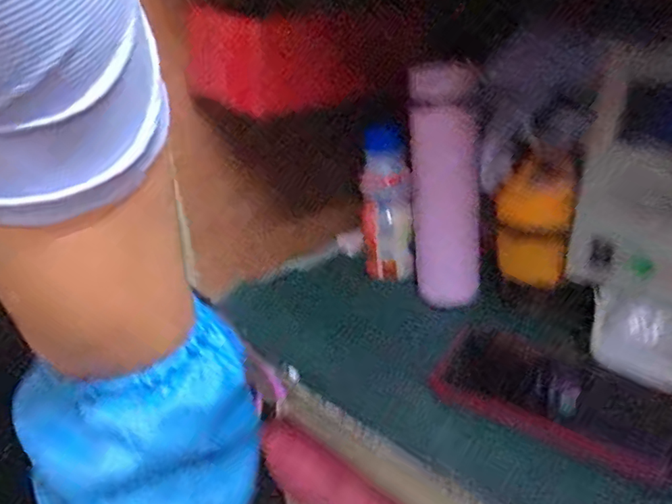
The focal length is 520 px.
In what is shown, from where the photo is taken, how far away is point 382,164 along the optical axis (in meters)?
0.550

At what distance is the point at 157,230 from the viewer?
0.207 metres

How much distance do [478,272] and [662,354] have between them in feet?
0.581

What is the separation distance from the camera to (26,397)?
9.70 inches

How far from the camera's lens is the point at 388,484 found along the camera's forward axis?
1.175 feet

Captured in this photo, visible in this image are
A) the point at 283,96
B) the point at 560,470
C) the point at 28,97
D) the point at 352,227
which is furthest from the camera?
the point at 352,227

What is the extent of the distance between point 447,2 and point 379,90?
0.441 feet

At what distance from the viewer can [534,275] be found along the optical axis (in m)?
0.463

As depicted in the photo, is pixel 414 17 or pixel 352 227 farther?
pixel 352 227

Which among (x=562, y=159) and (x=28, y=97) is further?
(x=562, y=159)

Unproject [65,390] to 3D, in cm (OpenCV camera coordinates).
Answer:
(-12.3, 6.3, 24.0)

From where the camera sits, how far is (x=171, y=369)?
0.750ft

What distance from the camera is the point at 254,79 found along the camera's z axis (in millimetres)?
566

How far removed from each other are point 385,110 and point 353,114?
0.137 ft

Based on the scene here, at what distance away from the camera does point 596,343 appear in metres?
0.414

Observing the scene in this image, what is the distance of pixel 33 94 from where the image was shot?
5.79 inches

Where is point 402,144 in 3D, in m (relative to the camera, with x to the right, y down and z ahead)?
(0.067, -0.108, 0.521)

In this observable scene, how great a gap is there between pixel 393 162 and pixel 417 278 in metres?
0.128

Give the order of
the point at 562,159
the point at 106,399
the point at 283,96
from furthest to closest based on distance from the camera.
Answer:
1. the point at 283,96
2. the point at 562,159
3. the point at 106,399

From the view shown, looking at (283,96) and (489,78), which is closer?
(489,78)

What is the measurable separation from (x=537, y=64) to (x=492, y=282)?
205 millimetres

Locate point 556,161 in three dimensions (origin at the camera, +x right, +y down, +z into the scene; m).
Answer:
(0.194, -0.080, 0.453)

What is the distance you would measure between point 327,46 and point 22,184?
384 mm
